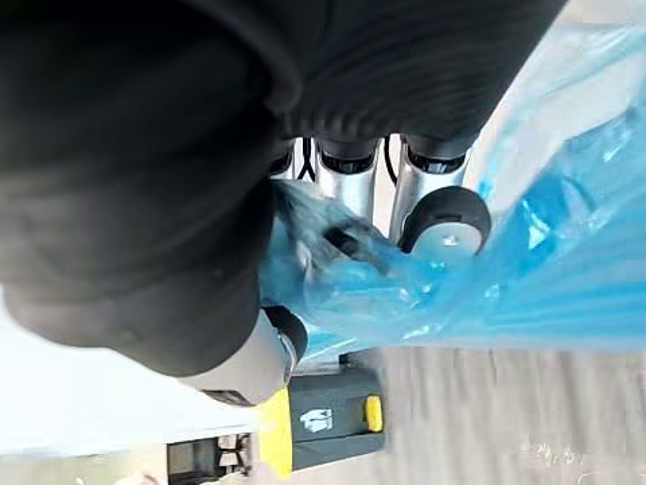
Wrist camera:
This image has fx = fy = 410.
The surface at (353, 202) to the surface at (436, 439), how far?

122.9 centimetres

How far back from the lens is the surface at (7, 158)?

4.2 centimetres

I'm wondering how far the surface at (7, 158) is from the surface at (273, 286).

9.5 centimetres

In terms of distance from the camera, does the surface at (396, 86) exceed the surface at (273, 286)?

no

